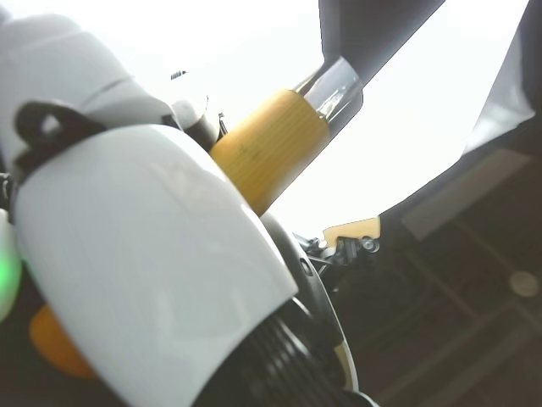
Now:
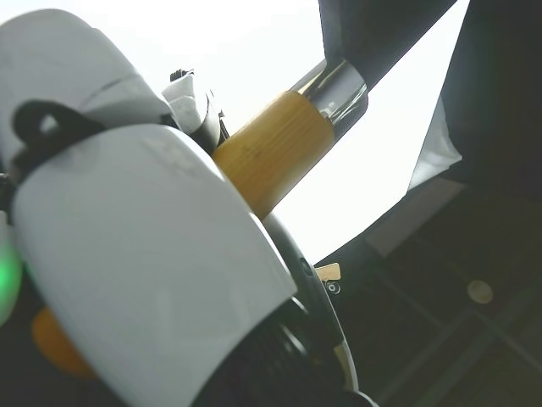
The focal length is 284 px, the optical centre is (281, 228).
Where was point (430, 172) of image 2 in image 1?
[493, 131]
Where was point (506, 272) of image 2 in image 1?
out of view
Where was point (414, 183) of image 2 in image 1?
[471, 146]
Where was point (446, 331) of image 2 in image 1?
[481, 322]
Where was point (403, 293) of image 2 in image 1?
[436, 279]
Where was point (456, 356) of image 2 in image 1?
[489, 350]
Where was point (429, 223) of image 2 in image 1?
[472, 206]
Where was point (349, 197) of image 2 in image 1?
[392, 155]
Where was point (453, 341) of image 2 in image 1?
[488, 334]
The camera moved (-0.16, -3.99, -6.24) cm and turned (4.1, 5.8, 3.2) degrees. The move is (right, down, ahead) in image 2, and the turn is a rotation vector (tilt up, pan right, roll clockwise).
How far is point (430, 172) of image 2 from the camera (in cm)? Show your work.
In image 1: (493, 131)
Lens distortion: too large to triangulate
Estimated depth ~ 68.1 cm
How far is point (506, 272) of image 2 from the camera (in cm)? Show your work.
In image 1: out of view, so can't triangulate
Estimated depth ~ 176.0 cm
